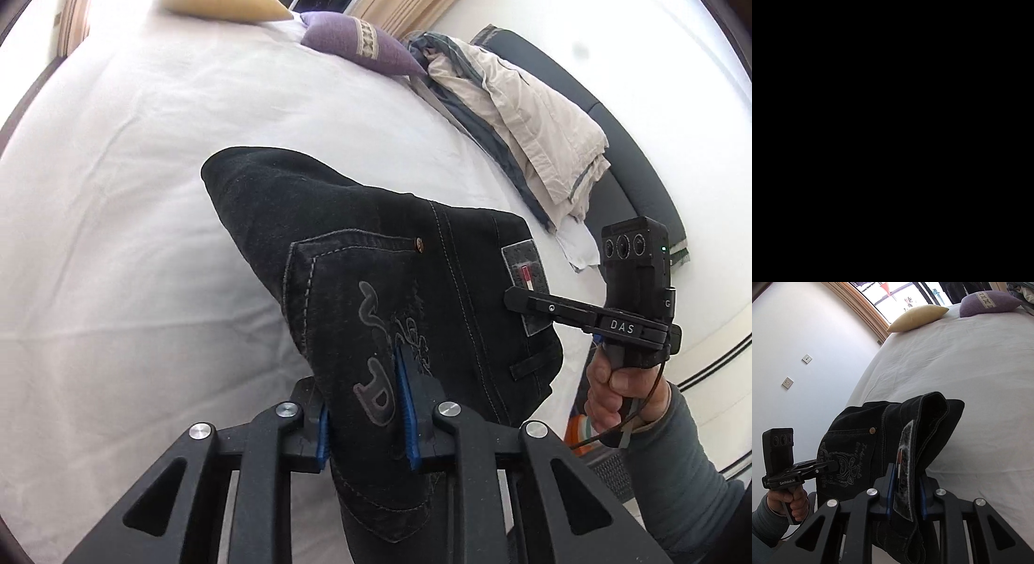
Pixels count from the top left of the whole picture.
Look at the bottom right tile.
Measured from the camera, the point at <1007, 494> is 9 cm away.
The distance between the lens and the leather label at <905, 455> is 10 cm.
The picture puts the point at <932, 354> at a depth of 36 cm.
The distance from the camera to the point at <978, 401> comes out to 20 cm.
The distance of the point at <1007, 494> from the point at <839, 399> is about 141 cm.
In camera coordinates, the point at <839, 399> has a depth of 128 cm.
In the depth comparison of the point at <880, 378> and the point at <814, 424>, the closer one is the point at <880, 378>.
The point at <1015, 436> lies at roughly 13 cm from the camera.
